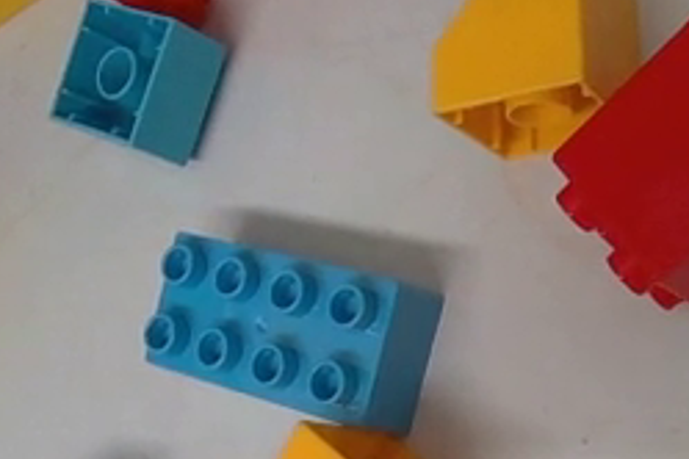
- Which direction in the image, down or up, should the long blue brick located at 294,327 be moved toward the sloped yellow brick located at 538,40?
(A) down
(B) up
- B
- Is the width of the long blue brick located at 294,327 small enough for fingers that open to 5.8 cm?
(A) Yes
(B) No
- A
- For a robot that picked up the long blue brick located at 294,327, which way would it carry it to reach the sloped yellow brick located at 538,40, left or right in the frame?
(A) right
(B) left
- A
